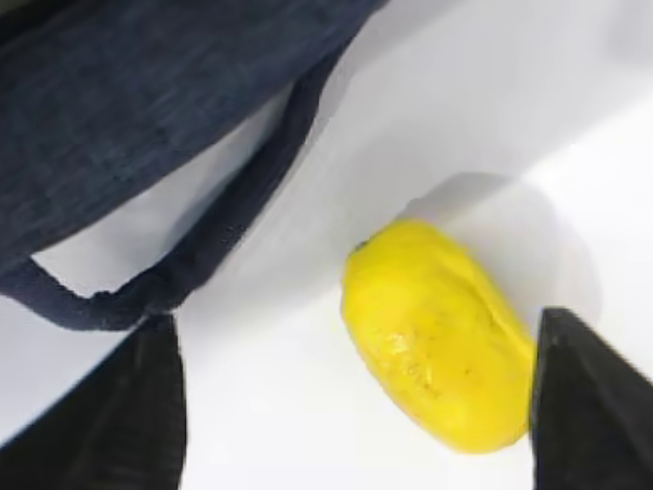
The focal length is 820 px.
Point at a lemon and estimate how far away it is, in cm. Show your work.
Position in the image: (440, 338)
Opposite edges: (368, 242), (516, 439)
Apparent span = √((516 − 368)² + (439 − 242)²) = 246 px
Real span ≈ 7.0 cm
Depth = focal length × real span ÷ apparent span = 820 × 7.0 ÷ 246 = 23.3 cm
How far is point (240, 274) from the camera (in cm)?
28.7
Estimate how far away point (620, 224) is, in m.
0.26
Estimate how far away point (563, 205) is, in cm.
26.2
